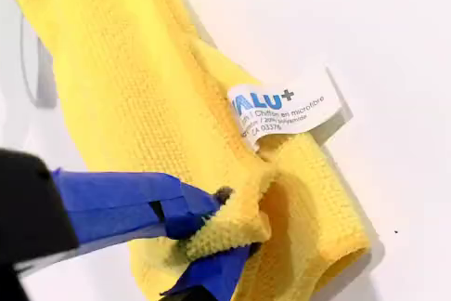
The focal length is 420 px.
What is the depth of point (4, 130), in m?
0.28
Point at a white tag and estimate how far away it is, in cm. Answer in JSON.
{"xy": [295, 108], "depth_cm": 13.1}
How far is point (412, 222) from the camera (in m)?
0.12
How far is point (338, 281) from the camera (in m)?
0.14
